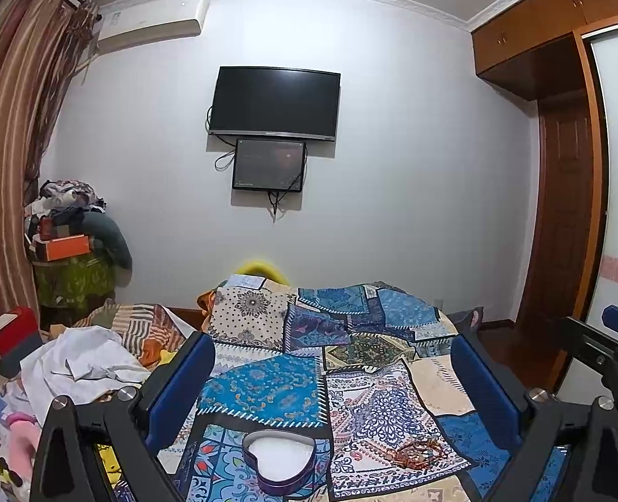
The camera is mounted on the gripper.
Which object lies further away from the lens, the spot at pixel (270, 272) or the purple heart-shaped box at (280, 461)? Answer: the spot at pixel (270, 272)
Which sits further from the lens, the patchwork bedspread at (368, 339) or the spot at pixel (146, 93)? Answer: the spot at pixel (146, 93)
From where the camera stands, is the spot at pixel (271, 319) or the spot at pixel (164, 55) closer? Answer: the spot at pixel (271, 319)
how far is the spot at pixel (271, 319) from the purple heart-shaped box at (280, 461) in real life Answer: 1.7 feet
Roughly how far is the spot at pixel (311, 65) from the patchwork bedspread at (368, 339) in the actual scene? Answer: 5.3 feet
Could you work out the distance between the spot at pixel (486, 89) and the spot at pixel (146, 93)? Answer: 8.1 feet
Tell me how far it is between the spot at pixel (425, 111) and the spot at pixel (164, 55). Answer: 6.0 feet
How far is the spot at pixel (311, 65) from where the picture was taken? Answer: 4.9 feet
